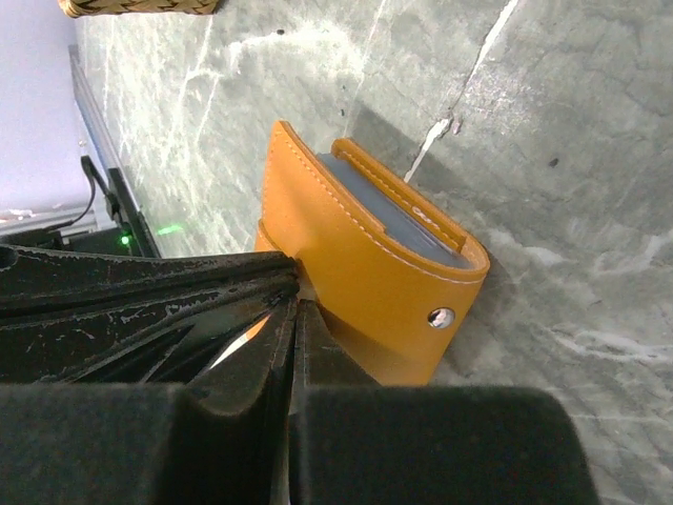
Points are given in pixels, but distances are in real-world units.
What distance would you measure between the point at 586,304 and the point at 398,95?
0.235 ft

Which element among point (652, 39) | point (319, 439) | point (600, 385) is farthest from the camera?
point (600, 385)

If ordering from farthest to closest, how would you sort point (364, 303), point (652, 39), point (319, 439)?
point (364, 303)
point (652, 39)
point (319, 439)

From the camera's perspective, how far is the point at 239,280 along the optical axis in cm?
13.2

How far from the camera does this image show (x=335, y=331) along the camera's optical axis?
0.136 meters

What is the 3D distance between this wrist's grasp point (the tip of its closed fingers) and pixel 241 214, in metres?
0.107

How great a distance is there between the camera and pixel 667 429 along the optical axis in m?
0.091

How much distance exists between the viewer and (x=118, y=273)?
114 millimetres

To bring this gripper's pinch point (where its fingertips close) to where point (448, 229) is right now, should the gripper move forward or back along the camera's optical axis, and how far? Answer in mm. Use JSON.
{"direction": "back", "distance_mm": 29}

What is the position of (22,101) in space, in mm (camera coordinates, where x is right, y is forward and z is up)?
(-419, 585, 201)

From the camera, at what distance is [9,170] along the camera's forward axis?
2.143 feet

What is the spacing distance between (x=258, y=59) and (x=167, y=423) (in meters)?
0.181

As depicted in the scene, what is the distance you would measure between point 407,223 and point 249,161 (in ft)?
0.380

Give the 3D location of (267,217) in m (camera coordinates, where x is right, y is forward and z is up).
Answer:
(-0.024, 0.157, 0.012)

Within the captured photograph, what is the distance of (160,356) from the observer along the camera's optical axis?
12.1cm

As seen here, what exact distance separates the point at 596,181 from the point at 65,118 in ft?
2.396

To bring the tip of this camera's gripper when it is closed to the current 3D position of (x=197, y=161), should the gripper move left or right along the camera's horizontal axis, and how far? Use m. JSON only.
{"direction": "left", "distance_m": 0.074}

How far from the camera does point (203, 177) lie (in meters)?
0.276

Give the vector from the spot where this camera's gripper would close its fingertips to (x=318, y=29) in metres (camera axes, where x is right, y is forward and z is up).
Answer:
(0.006, 0.000, 0.091)

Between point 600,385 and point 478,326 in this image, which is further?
point 478,326

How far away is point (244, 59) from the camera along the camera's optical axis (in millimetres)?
196

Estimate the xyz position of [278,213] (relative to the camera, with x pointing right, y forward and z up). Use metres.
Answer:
(-0.019, 0.150, 0.013)

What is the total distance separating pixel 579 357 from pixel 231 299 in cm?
8.7

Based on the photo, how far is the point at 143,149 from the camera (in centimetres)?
38.4

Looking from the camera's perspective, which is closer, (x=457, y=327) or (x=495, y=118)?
(x=495, y=118)

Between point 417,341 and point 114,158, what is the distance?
486 millimetres

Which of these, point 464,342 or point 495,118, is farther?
point 464,342
